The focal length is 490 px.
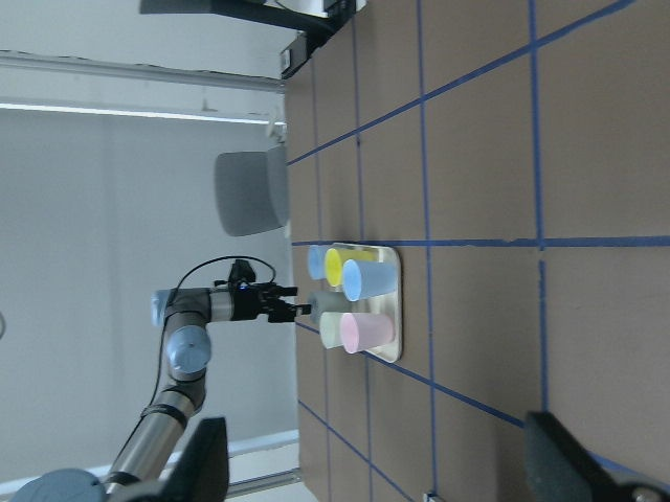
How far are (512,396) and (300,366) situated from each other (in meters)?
0.985

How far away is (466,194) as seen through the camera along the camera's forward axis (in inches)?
30.62

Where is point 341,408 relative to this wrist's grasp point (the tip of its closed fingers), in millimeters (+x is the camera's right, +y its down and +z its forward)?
(1, 368, 1154)

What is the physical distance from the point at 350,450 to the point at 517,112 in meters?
0.955

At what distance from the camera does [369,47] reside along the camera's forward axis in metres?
1.078

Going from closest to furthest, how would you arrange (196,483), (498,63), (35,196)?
(196,483)
(498,63)
(35,196)

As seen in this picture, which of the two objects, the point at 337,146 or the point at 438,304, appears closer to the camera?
the point at 438,304

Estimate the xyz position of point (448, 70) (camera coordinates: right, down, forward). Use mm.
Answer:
(186, -301, 811)

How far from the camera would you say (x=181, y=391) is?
90.7 centimetres

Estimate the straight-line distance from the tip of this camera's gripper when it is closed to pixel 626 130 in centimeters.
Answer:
48.9

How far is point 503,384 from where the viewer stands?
2.322 feet

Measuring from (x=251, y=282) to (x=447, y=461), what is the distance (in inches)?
20.21

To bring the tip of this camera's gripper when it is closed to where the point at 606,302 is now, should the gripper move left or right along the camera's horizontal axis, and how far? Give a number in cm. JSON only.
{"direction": "right", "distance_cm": 28.6}

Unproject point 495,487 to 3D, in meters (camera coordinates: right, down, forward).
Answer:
(0.237, 0.354, 0.725)

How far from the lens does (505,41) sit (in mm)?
677

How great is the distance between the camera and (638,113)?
0.494 m

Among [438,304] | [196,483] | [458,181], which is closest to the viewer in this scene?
[196,483]

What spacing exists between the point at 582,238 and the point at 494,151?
0.661 feet

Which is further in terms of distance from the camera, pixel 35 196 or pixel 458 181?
pixel 35 196

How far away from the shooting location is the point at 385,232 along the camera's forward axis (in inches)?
40.74

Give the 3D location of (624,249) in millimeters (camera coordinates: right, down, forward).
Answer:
(304, -2, 514)

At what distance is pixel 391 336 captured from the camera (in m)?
0.953

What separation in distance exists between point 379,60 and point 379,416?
79.0cm

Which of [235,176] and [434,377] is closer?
[434,377]

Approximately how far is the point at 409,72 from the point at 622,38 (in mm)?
456

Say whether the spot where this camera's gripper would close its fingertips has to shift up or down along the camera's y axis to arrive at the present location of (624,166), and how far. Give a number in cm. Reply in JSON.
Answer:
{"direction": "up", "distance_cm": 14.7}

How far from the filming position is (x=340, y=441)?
1317 millimetres
